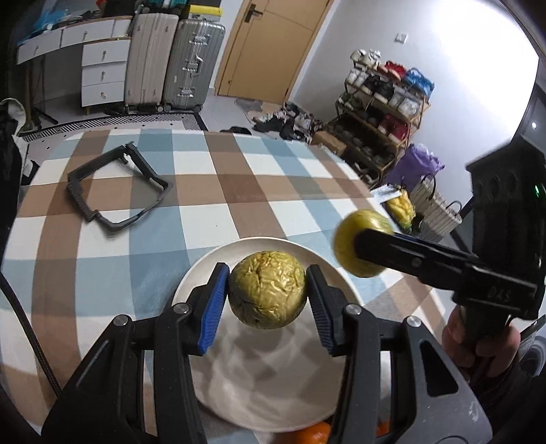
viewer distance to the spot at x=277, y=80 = 2.071 meters
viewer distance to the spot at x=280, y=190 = 0.346 meters
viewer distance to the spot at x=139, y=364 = 0.054 meters
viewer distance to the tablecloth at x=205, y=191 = 0.284 meters
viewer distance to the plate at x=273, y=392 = 0.137 meters
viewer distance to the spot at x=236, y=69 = 1.763 meters
